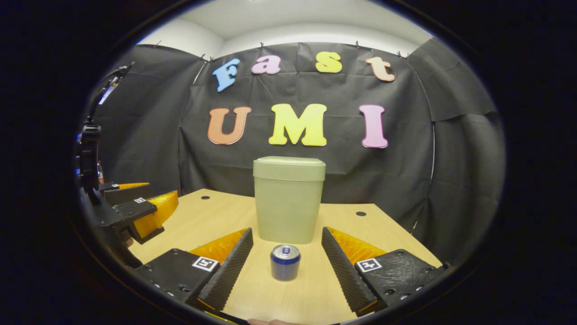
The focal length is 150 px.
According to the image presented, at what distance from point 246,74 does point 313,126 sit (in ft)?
2.280

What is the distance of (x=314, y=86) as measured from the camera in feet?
2.607

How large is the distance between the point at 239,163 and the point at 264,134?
0.259 metres

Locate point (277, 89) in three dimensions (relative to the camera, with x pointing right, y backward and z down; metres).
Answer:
(-0.082, -0.837, -0.590)

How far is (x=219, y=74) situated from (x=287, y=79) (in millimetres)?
586

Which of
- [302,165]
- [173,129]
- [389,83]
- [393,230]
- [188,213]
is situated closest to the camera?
[302,165]

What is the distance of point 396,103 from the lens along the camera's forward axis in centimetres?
63.6

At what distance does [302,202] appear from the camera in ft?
1.236

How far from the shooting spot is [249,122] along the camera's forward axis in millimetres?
864

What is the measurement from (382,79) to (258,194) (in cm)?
107.1

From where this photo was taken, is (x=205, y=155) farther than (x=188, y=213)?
Yes

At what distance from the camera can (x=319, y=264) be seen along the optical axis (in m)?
0.312

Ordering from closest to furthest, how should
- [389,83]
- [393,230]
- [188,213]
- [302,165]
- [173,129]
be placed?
[302,165]
[393,230]
[188,213]
[389,83]
[173,129]

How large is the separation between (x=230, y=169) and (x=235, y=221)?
0.449 metres

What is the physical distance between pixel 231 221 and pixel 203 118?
32.60 inches

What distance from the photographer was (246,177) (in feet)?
2.873

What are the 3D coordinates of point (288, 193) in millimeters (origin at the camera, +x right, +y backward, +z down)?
(-4, -373, 79)

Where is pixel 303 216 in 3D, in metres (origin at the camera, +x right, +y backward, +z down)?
(0.038, -0.387, 0.160)

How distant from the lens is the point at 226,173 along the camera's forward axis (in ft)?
2.891

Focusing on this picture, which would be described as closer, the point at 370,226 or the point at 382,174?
the point at 370,226

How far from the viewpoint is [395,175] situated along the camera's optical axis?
704 mm

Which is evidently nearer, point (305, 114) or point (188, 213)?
point (188, 213)

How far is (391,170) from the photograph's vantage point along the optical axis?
70.9 centimetres
